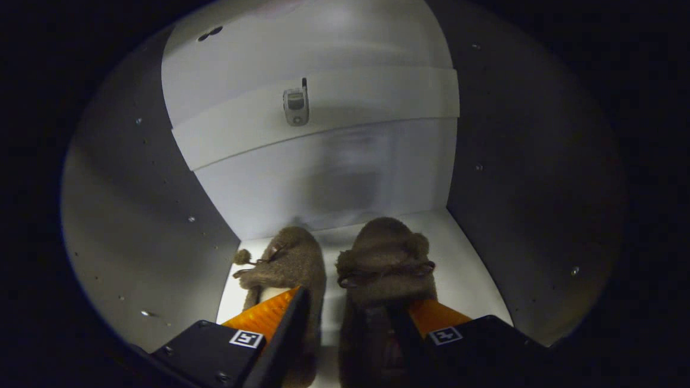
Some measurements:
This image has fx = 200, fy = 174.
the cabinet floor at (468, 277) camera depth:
17 centimeters.
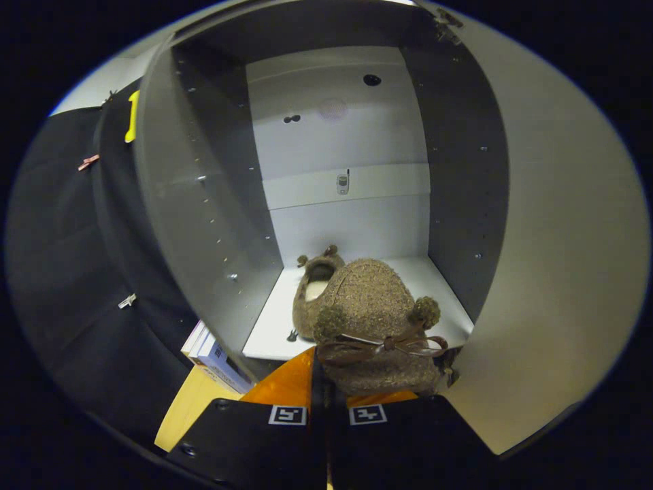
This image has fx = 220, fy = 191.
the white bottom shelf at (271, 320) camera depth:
34 centimeters.
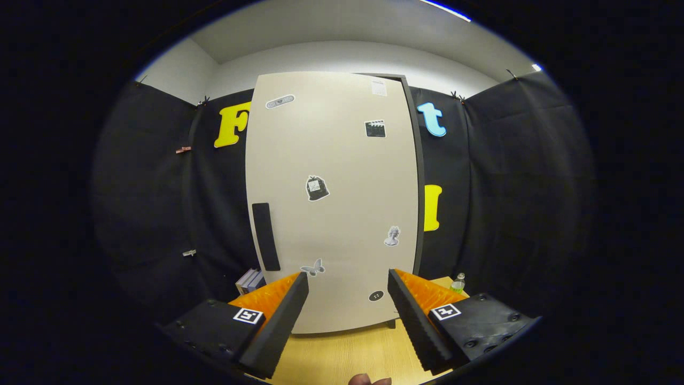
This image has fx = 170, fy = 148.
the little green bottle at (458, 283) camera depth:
54 centimeters.
